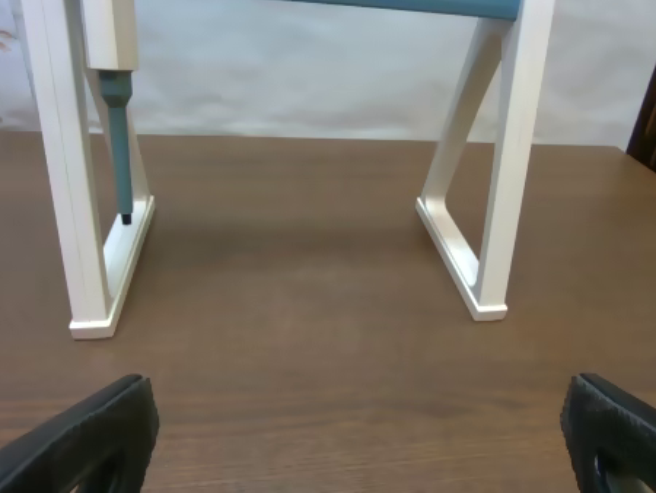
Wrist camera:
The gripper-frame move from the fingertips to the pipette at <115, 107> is 13.8 centimetres to the left, 1.1 centimetres up and 18.9 centimetres forward.
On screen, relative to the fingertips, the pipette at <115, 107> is higher.
